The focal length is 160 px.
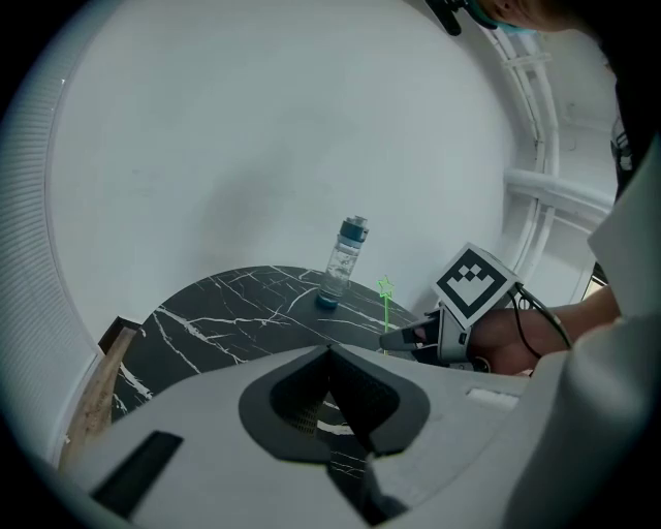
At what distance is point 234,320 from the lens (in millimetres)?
282

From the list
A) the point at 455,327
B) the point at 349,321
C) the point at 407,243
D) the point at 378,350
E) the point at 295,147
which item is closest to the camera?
the point at 455,327

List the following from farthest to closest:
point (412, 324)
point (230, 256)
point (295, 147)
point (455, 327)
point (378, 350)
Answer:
point (230, 256), point (295, 147), point (378, 350), point (412, 324), point (455, 327)

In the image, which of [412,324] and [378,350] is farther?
[378,350]

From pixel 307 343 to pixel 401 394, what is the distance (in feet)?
0.947

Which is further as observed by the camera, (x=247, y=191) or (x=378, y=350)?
(x=247, y=191)

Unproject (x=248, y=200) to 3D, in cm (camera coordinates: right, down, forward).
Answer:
(-30.6, -24.4, 53.3)

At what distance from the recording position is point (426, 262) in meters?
0.999

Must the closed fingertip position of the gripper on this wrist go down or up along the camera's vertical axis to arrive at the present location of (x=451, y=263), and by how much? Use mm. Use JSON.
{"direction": "up", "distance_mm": 54}

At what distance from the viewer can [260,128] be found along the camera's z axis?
1.393 ft

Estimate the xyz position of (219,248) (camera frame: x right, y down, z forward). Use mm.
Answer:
(-447, -68, 562)

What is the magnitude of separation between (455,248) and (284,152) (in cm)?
134.0

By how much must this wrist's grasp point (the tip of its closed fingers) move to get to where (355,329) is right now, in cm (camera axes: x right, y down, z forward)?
(6.3, 11.6, 28.2)

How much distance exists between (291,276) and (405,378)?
51.2cm

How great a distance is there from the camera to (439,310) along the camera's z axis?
0.143 m

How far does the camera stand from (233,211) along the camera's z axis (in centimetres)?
52.6

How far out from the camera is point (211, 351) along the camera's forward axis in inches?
7.95

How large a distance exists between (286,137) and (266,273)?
50.5cm

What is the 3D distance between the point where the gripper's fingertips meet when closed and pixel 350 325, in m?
0.311

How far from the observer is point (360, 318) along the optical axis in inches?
17.42

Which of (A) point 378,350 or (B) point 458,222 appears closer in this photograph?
(A) point 378,350

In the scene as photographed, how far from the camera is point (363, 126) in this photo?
538 mm

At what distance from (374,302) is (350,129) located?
71.7cm

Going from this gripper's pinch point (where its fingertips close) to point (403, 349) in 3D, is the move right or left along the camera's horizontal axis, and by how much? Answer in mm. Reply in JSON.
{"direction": "right", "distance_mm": 90}

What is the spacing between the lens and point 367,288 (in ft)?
2.165

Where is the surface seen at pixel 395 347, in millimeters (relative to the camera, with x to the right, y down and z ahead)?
(92, 116, 193)
